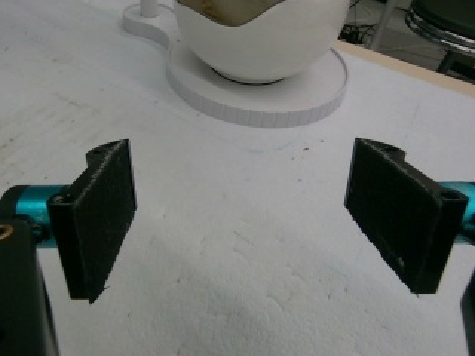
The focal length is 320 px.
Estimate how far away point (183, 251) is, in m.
0.176
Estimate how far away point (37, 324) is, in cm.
4.9
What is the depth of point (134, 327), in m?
0.149
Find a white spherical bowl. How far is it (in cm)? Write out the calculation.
Position in the image: (257, 52)
Edge pixels: (185, 42), (335, 40)
Apparent size = √((335 - 185)² + (42 - 40)²) = 150 px
Real size ≈ 11.2 cm
Distance from the camera = focal length × real size / apparent size = 320 × 11.2 / 150 = 23.9 cm
